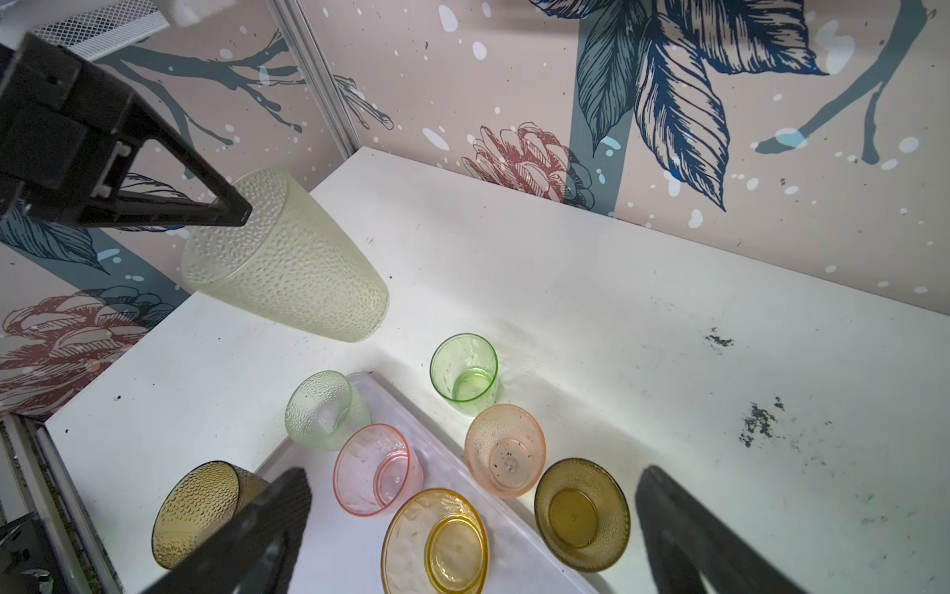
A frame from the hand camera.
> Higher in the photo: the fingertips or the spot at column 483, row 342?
the spot at column 483, row 342
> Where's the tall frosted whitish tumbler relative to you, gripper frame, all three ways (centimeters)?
left: 10.1, up: 1.7, forward: 10.8
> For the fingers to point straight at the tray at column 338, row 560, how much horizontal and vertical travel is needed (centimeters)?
left: 13.6, down: 29.3
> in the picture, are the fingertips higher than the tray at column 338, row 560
yes
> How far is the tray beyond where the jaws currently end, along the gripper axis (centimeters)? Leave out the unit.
12.8
